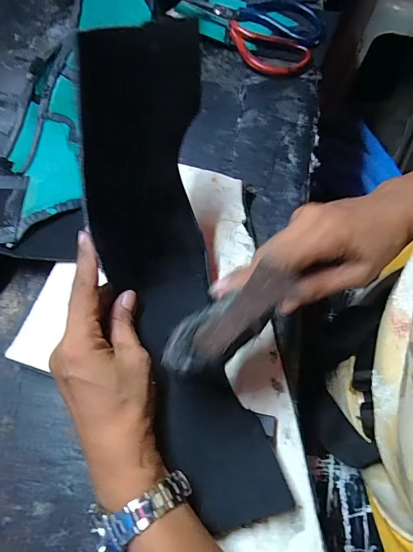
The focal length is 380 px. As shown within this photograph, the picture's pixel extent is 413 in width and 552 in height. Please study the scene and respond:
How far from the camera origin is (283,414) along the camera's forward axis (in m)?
0.280

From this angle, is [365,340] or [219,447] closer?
[219,447]

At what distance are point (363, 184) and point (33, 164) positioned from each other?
27.76 inches

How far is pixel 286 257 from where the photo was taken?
0.811ft

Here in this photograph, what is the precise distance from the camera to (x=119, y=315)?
275mm

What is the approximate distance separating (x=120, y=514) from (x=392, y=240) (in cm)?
24.2

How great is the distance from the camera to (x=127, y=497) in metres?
0.213

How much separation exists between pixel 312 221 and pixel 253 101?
0.758 ft

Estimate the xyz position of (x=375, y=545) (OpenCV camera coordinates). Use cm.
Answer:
(13.9, 22.0, 31.3)

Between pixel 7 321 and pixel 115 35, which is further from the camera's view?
pixel 7 321

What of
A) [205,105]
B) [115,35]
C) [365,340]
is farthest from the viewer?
[205,105]

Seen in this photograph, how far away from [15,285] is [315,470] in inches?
12.55

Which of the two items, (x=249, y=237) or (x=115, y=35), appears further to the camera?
(x=249, y=237)

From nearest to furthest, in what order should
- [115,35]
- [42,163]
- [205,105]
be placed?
[115,35] < [42,163] < [205,105]

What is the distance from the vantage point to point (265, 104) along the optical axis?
1.394 feet

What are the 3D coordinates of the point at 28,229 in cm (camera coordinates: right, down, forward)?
(-15.6, -4.1, 33.5)

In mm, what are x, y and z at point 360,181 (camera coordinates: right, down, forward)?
(340, -208, 845)

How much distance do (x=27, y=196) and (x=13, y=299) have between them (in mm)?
95

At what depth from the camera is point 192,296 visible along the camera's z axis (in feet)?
0.995

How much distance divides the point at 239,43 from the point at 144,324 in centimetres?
35.2

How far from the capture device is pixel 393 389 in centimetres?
25.8

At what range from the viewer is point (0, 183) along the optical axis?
335 mm

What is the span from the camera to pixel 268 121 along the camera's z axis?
415 mm
